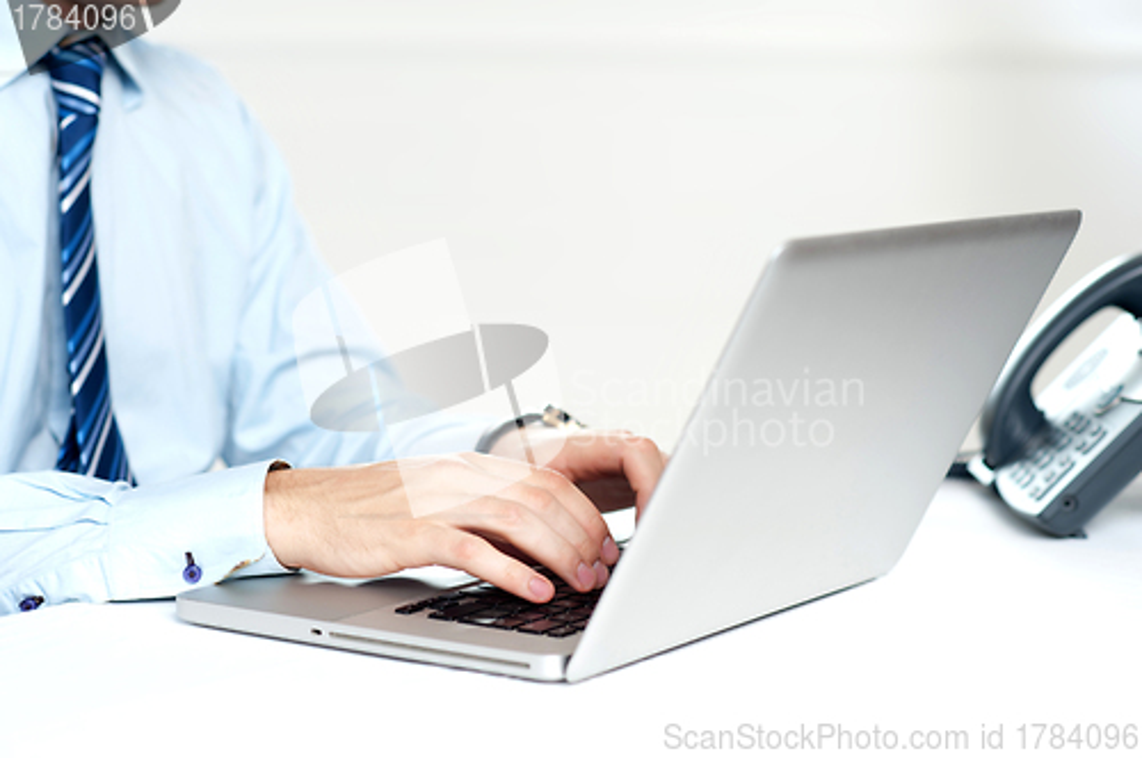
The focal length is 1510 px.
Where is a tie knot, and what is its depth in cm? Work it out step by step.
Location: (78, 74)
Endpoints: (76, 113), (81, 42)
Apparent size = √((81 - 76)² + (113 - 42)²) = 71 px
Actual size ≈ 5.2 cm
Depth = focal length · actual size / apparent size = 1510 · 5.2 / 71 = 110.6 cm
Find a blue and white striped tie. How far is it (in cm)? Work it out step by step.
Location: (83, 268)
Endpoints: (74, 49), (92, 473)
Apparent size = √((92 - 74)² + (473 - 49)²) = 424 px
Actual size ≈ 30.3 cm
Depth = focal length · actual size / apparent size = 1510 · 30.3 / 424 = 107.9 cm
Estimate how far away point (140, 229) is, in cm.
115.8
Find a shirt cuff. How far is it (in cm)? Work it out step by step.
Location: (188, 533)
Endpoints: (108, 567), (263, 498)
Apparent size = √((263 - 108)² + (567 - 498)²) = 170 px
Actual size ≈ 9.8 cm
Depth = focal length · actual size / apparent size = 1510 · 9.8 / 170 = 87.0 cm
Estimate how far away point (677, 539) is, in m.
0.699
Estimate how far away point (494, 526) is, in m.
0.827
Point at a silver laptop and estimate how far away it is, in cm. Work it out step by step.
Location: (741, 464)
Endpoints: (192, 622), (1076, 224)
Apparent size = √((1076 - 192)² + (622 - 224)²) = 969 px
Actual size ≈ 47.6 cm
Depth = focal length · actual size / apparent size = 1510 · 47.6 / 969 = 74.2 cm
